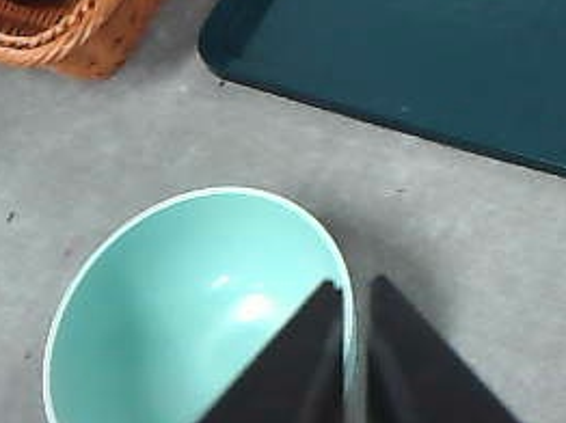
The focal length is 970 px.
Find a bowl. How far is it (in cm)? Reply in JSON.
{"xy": [195, 283], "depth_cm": 42.2}
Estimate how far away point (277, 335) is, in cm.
10.4
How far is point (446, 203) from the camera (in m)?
0.421
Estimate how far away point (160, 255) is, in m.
0.413
